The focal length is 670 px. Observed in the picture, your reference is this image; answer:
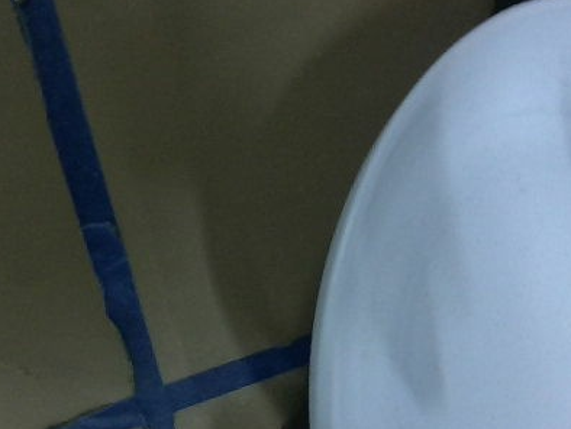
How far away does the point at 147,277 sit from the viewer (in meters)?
0.192

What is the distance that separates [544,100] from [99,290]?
136 millimetres

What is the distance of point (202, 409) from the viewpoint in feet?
0.673

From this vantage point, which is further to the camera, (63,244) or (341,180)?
(341,180)

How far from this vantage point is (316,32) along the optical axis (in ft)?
0.644

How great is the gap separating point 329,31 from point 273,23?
1.8 cm

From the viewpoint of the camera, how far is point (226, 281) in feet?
0.657

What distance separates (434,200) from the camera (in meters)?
0.190

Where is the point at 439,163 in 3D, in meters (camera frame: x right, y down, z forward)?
(0.042, -0.014, 0.185)

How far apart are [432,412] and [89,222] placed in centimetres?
11.3

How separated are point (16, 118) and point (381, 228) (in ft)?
0.327

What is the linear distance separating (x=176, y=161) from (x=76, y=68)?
36 mm

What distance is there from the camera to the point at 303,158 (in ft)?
0.663

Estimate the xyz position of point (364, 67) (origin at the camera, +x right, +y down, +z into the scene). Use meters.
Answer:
(0.023, -0.044, 0.204)

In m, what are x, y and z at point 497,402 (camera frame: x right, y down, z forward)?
(0.065, 0.058, 0.209)

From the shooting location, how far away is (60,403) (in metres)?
0.190

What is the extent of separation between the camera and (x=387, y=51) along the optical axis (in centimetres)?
20.6

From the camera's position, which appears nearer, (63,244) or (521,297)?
(63,244)

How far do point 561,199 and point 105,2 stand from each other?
0.144m

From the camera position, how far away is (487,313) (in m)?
0.205
